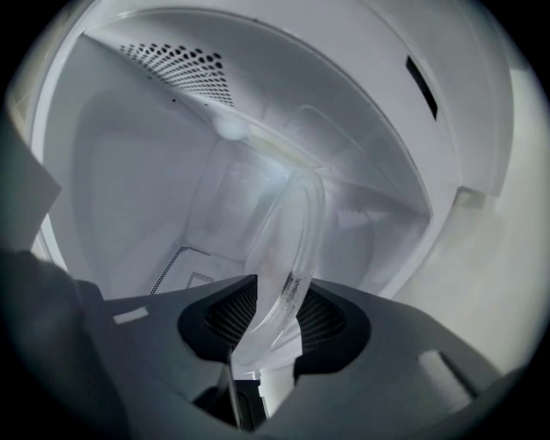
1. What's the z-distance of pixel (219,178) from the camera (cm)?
27.5 cm.
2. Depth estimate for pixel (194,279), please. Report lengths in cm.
25.7 cm.
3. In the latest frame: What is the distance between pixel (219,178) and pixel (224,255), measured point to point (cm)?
20.3 cm.
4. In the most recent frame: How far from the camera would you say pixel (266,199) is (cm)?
30.2 cm.
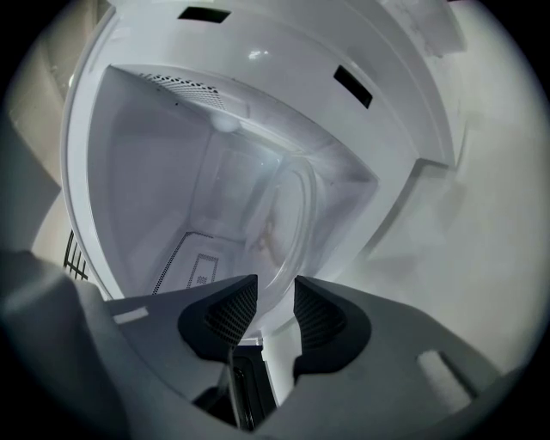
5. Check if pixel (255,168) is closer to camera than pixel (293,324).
No.
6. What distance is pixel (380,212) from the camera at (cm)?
8.2 cm.
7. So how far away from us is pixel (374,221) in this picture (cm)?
8.5 cm.
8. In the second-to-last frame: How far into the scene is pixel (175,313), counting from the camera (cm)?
4.1 cm.
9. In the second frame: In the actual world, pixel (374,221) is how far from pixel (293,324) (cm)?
17.1 cm.
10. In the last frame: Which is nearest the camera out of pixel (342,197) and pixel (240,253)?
Pixel (342,197).
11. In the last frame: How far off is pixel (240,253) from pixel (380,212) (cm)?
34.5 cm.
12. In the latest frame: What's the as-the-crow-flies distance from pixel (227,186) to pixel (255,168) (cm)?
8.8 cm.
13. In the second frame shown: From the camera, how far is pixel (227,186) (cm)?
31.9 cm.
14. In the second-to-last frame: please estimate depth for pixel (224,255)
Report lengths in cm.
33.8 cm.
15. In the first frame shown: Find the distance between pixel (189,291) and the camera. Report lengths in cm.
6.1 cm.
